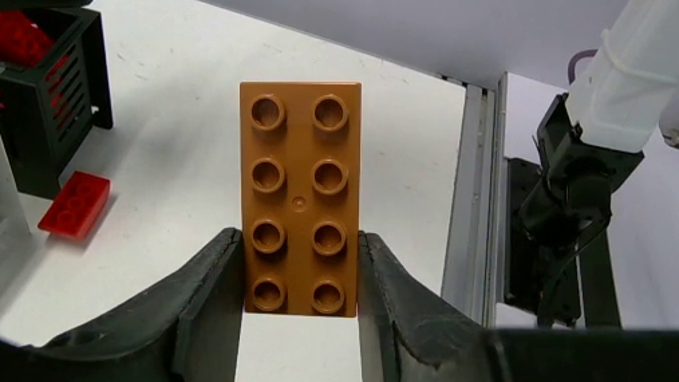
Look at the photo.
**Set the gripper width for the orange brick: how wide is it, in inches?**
1.2

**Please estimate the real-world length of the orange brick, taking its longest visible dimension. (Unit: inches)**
2.4

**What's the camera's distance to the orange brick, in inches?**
5.4

